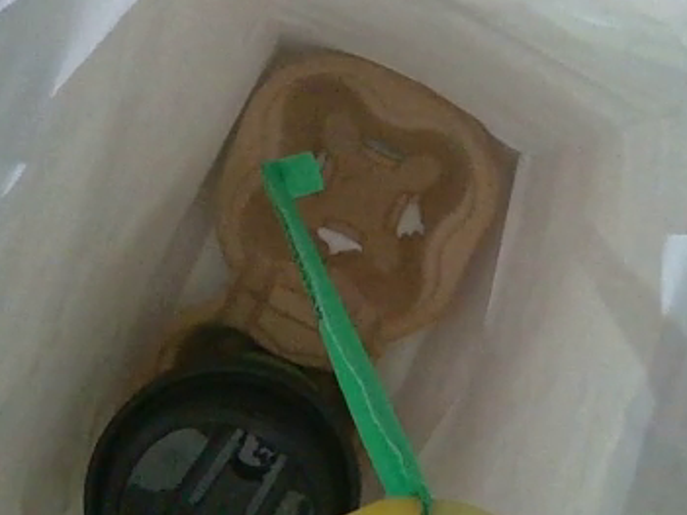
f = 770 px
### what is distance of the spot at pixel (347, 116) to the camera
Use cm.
33.3 centimetres.

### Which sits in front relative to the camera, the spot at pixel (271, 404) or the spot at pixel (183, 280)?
The spot at pixel (271, 404).

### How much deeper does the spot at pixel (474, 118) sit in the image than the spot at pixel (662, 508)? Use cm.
17.6 centimetres.

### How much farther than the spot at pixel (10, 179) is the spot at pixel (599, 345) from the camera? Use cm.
2.4 centimetres.

